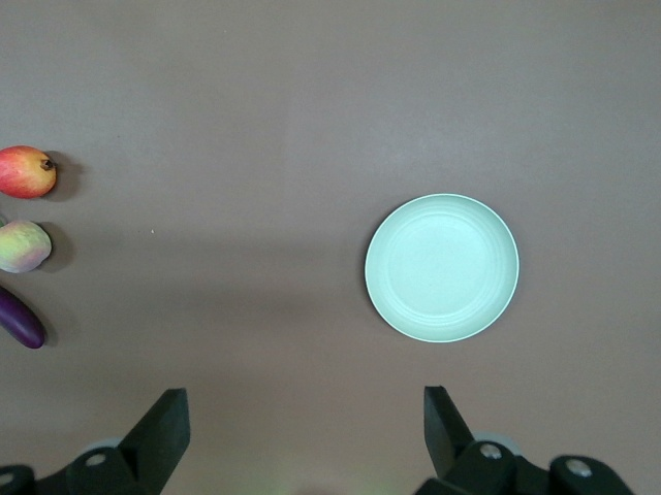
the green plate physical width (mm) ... 228
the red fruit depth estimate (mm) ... 569
